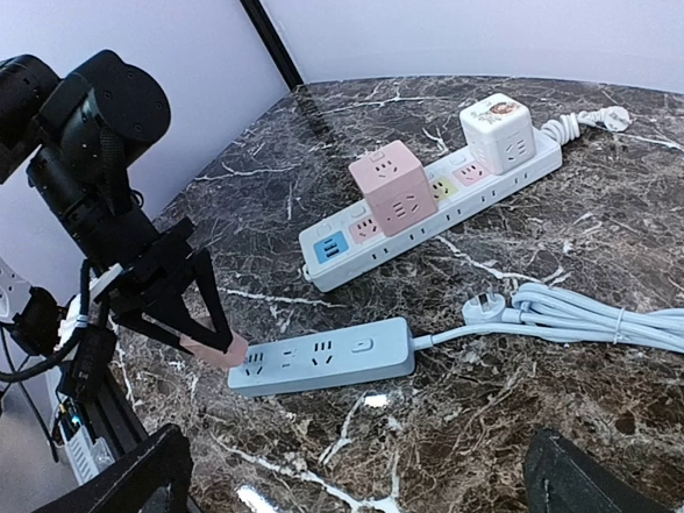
the white power strip at pixel (372, 350) distance from viewpoint = 31.2 centimeters
the white power strip at pixel (372, 350) left/right of gripper = right
tool tip to the pink cube at pixel (390, 178) = 28.3 centimeters
